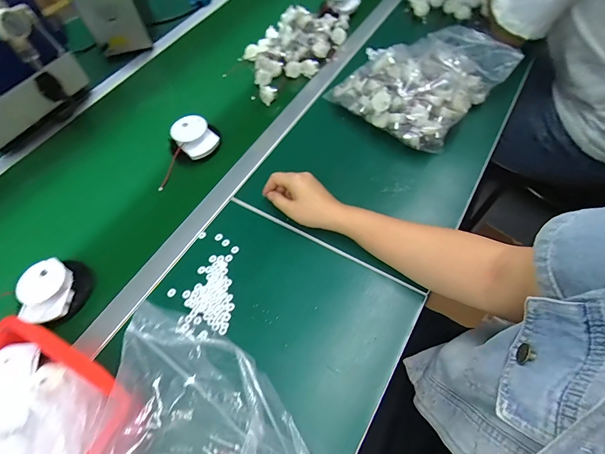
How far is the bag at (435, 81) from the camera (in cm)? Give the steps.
Edges: (325, 97), (523, 54)
Physical span: about 38.6 cm
Apparent span = sqrt((523 - 325)^2 + (97 - 54)^2) = 203 px
Focal length: about 340 px
Distance from the camera = focal length * physical span / apparent span = 340 * 38.6 / 203 = 64.7 cm
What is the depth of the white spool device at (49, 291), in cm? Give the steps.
Edges: (14, 289), (93, 289)
Physical span: about 11.4 cm
Apparent span = 93 - 14 = 79 px
Distance from the camera = focal length * physical span / apparent span = 340 * 11.4 / 79 = 49.1 cm
